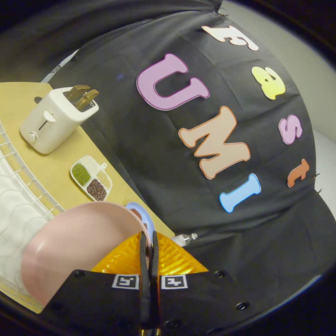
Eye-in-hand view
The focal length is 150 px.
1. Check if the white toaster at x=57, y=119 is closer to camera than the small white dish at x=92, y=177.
Yes
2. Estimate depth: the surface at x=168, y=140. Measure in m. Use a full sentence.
In camera coordinates, the surface at x=168, y=140 has a depth of 0.718m.
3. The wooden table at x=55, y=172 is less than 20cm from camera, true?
No
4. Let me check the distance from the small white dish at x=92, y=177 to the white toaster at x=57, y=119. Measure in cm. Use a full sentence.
The distance of the small white dish at x=92, y=177 from the white toaster at x=57, y=119 is about 27.9cm.
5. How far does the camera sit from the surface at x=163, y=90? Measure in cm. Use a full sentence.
Measured from the camera, the surface at x=163, y=90 is 62.5cm away.
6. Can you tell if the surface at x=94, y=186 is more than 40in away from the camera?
No
